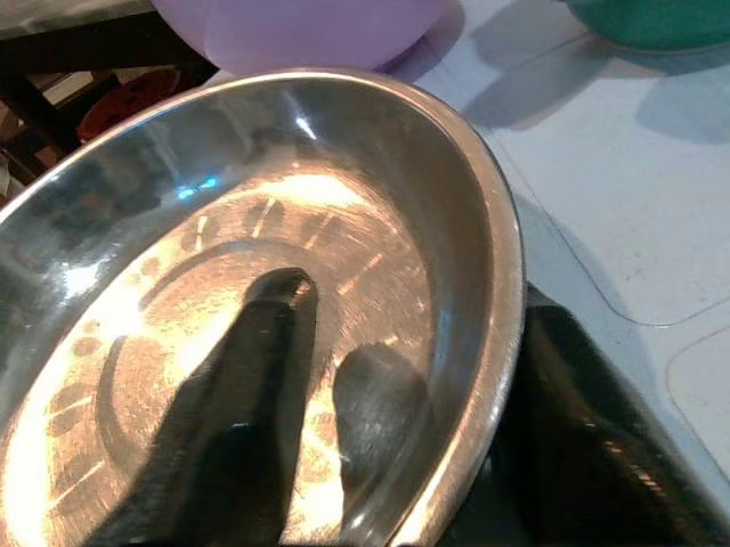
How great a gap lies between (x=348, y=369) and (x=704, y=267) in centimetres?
8.2

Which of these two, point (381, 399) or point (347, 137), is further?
point (347, 137)

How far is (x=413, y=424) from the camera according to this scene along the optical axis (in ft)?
0.315

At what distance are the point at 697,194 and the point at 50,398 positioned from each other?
0.195 m

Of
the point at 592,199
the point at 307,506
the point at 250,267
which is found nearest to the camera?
the point at 307,506

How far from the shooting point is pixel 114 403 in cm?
13.7

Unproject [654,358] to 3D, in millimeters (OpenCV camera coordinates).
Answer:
(57, 18, 91)

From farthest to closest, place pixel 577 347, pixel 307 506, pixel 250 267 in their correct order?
pixel 250 267 → pixel 307 506 → pixel 577 347

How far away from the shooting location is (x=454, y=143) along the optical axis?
103 millimetres

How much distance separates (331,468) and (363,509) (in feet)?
0.039

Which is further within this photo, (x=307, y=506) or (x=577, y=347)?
(x=307, y=506)

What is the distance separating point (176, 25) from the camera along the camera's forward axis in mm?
171

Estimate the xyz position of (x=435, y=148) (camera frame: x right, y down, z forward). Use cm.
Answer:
(1.7, -2.8, 11.2)

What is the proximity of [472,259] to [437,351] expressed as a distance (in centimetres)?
2.2

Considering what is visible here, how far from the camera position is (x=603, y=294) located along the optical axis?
0.104 m

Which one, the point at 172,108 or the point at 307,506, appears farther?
the point at 172,108

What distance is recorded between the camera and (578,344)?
70 mm

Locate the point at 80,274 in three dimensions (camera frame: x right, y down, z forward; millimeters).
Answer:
(-106, 3, 174)

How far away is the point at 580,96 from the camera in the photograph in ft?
0.470

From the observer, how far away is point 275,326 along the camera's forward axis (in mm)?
74

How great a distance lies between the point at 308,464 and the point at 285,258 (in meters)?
0.067

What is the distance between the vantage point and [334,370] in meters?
0.114

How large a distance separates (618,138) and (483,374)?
0.318 ft
